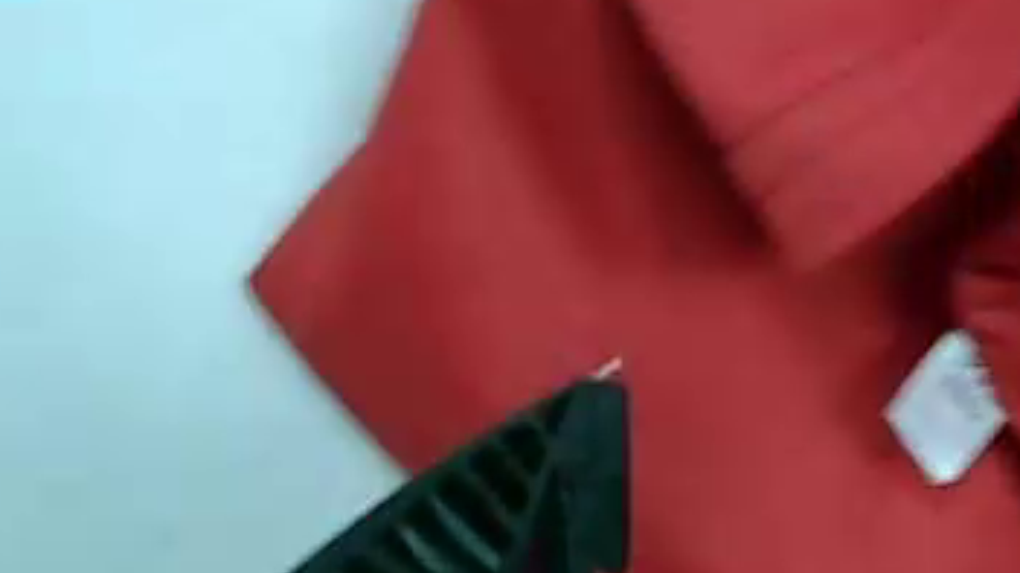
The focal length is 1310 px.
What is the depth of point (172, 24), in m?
0.227
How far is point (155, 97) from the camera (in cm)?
23.0
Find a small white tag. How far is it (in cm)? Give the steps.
Pixel: (945, 417)
Opposite edges: (912, 455), (983, 366)
Span in pixels = sqrt((983 - 912)**2 + (455 - 366)**2) = 114 px
Real span ~ 1.9 cm
Distance from the camera = focal length * real span / span in pixels = 1310 * 1.9 / 114 = 21.8 cm
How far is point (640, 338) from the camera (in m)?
0.220
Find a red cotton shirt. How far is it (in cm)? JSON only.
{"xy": [861, 33], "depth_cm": 20.2}
